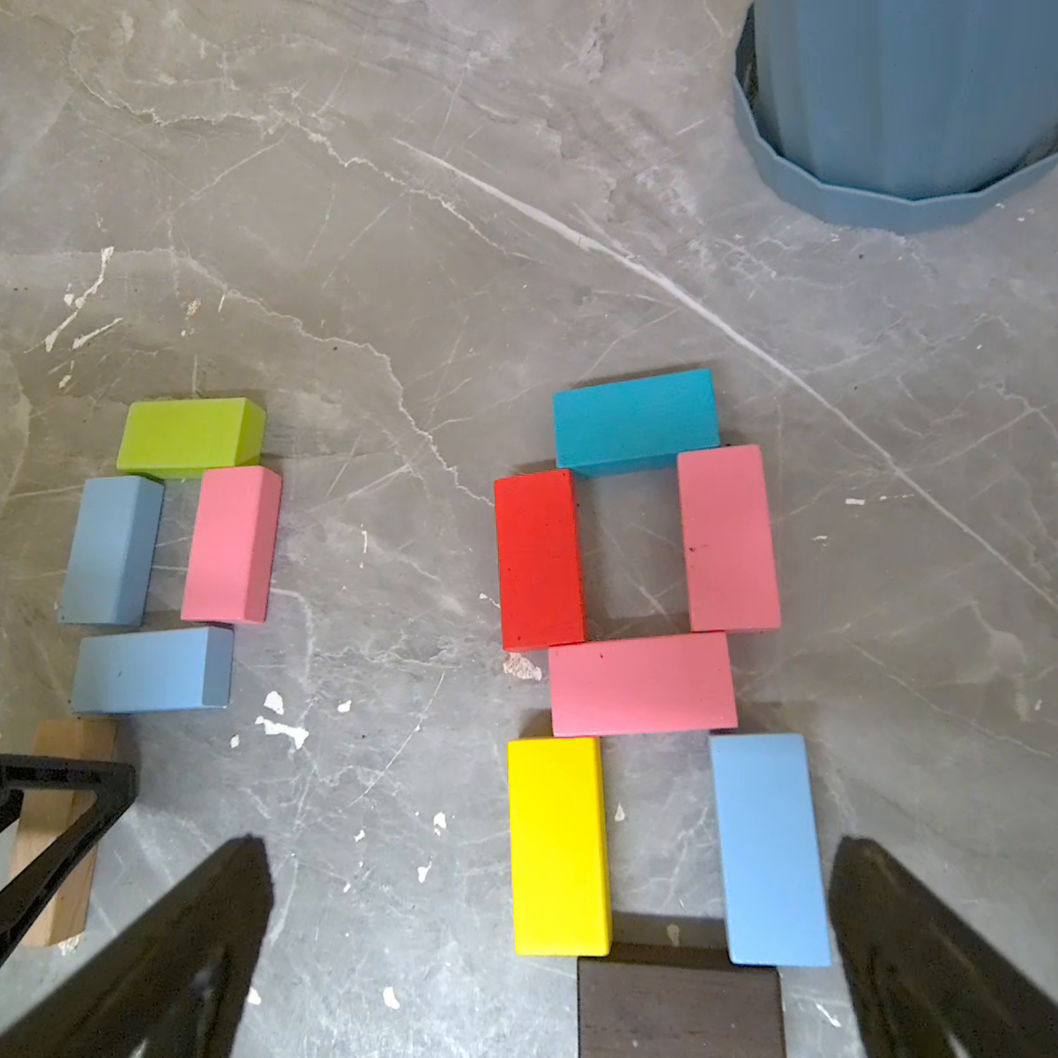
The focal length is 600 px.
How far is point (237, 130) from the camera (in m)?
0.31
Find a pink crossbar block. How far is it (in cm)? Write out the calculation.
Location: (658, 701)
Endpoints: (551, 691), (731, 679)
Apparent size = √((731 - 551)² + (691 - 679)²) = 180 px
True size ≈ 5.9 cm
Distance = focal length · true size / apparent size = 600 · 5.9 / 180 = 19.7 cm
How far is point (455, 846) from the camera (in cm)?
21.1
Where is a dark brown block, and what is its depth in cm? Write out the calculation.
Location: (681, 1009)
Endpoints: (578, 1001), (781, 1001)
Apparent size = 781 - 578 = 203 px
True size ≈ 5.8 cm
Distance = focal length · true size / apparent size = 600 · 5.8 / 203 = 17.1 cm
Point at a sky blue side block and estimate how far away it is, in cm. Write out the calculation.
Location: (770, 845)
Endpoints: (721, 856), (819, 847)
Apparent size = √((819 - 721)² + (856 - 847)²) = 98 px
True size ≈ 2.9 cm
Distance = focal length · true size / apparent size = 600 · 2.9 / 98 = 17.8 cm
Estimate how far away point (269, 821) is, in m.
0.23
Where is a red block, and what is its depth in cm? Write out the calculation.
Location: (537, 556)
Endpoints: (532, 474), (546, 647)
Apparent size = √((546 - 532)² + (647 - 474)²) = 174 px
True size ≈ 5.9 cm
Distance = focal length · true size / apparent size = 600 · 5.9 / 174 = 20.3 cm
